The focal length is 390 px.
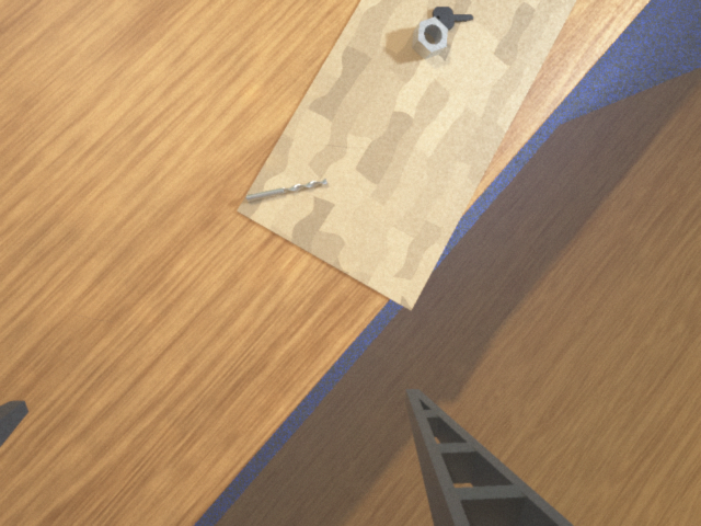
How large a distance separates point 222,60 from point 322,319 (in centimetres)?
27.4

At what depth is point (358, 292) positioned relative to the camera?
42.1cm

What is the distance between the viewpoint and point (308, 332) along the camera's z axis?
409mm

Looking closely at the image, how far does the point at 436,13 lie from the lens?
424mm

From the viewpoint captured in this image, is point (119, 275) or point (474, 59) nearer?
point (119, 275)

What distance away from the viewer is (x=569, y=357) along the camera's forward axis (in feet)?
2.13

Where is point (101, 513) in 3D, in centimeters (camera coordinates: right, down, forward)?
(-23.5, 23.6, 36.9)

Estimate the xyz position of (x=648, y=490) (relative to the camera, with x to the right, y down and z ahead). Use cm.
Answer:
(33.1, 25.2, 43.4)

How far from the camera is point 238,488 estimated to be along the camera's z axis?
4.045 feet

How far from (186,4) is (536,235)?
0.92m

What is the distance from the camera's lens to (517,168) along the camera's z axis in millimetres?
1427

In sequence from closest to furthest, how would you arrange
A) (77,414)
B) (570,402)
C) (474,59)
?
(77,414), (474,59), (570,402)

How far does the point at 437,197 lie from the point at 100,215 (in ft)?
1.10

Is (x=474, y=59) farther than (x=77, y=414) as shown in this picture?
Yes

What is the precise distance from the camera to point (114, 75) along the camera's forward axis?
1.179ft

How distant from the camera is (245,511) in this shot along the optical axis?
1.13 meters

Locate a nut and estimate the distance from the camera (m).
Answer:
[435,32], 0.420 m

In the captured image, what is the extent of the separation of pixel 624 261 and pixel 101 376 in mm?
814
